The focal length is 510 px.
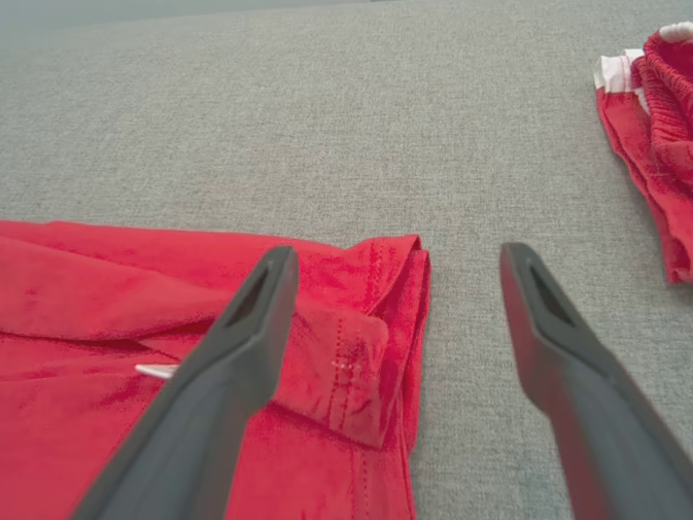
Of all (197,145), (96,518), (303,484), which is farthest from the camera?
(197,145)

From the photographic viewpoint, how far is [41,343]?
22.7 centimetres

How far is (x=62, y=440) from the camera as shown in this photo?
20.1 centimetres

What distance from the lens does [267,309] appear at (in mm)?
90

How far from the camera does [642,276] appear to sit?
0.201 meters

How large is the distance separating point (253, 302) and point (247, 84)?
0.269 m

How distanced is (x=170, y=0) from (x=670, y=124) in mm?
738

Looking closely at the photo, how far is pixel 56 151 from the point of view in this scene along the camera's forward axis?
0.316 meters

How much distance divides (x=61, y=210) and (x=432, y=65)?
0.231m

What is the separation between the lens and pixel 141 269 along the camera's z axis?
0.730ft

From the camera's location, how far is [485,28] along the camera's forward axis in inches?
13.27

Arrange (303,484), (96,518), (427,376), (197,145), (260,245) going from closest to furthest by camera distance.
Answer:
(96,518)
(303,484)
(427,376)
(260,245)
(197,145)

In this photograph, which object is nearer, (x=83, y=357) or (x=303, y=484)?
(x=303, y=484)

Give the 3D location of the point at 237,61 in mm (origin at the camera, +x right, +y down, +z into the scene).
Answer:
(-76, -140, 354)

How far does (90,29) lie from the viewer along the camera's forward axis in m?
0.452

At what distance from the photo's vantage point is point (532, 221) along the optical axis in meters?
0.225

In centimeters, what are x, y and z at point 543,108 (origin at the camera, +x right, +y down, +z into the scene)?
(10.9, -8.3, 26.9)

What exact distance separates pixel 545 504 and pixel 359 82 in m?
0.244

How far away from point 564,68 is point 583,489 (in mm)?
284

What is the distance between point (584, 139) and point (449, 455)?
0.170m

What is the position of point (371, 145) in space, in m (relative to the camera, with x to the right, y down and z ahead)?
(0.014, -0.062, 0.271)

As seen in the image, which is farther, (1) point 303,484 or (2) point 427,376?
(2) point 427,376
